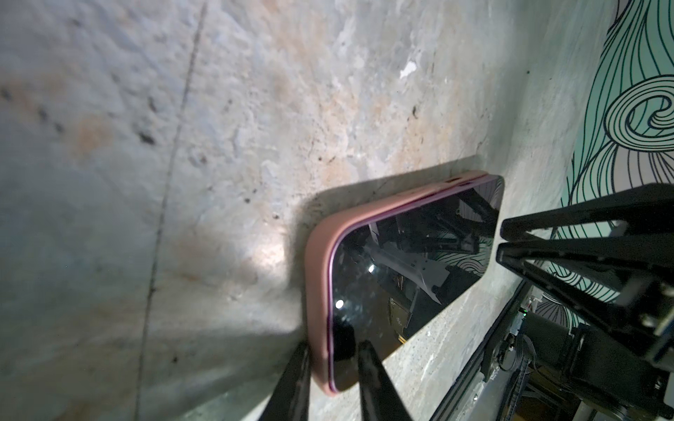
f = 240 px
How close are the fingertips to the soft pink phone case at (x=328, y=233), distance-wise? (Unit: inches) 1.9
